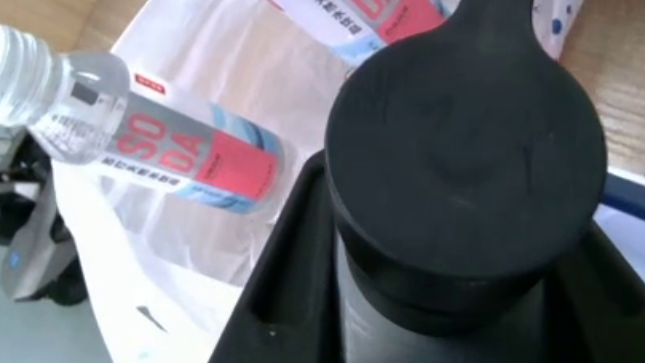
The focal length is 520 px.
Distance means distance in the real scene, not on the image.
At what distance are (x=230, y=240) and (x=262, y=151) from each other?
10.6cm

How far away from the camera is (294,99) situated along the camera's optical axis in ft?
1.282

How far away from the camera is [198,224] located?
40.6 centimetres

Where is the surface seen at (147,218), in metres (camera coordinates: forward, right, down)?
(0.384, -0.123, 0.026)

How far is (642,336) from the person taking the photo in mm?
73

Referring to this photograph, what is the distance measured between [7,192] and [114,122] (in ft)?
5.996

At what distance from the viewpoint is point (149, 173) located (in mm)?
278

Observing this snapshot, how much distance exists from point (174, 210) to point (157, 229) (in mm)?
19

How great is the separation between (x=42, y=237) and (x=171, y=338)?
1.572 metres

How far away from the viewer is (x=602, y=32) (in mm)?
268

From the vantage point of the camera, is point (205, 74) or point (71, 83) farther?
point (205, 74)

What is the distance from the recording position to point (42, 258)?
5.345ft

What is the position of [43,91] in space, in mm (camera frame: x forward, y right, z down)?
(237, -119, -39)

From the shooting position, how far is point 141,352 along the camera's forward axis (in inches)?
11.35

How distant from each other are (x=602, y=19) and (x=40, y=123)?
0.286 metres

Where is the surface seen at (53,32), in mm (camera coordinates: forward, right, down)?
(626, -305, -170)

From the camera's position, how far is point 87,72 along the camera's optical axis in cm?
24.9

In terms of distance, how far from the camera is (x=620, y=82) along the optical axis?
0.848 feet

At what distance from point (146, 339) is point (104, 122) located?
0.390 ft
